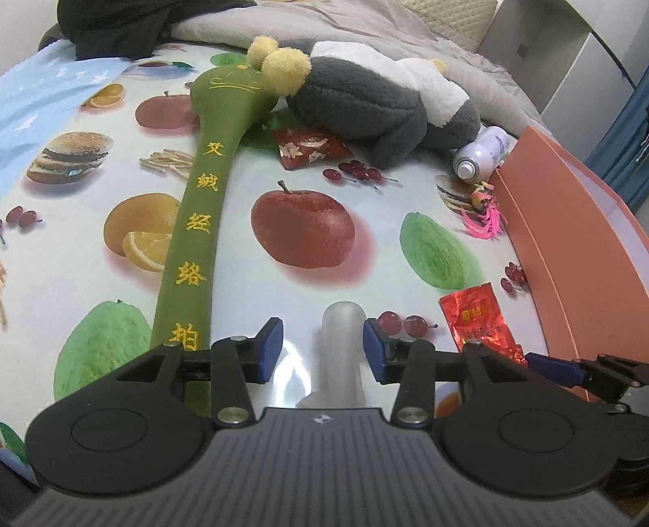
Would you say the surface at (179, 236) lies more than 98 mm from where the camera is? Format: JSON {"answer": true}
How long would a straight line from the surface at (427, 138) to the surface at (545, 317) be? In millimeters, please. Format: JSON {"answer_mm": 258}
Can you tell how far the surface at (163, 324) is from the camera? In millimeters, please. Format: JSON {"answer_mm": 134}
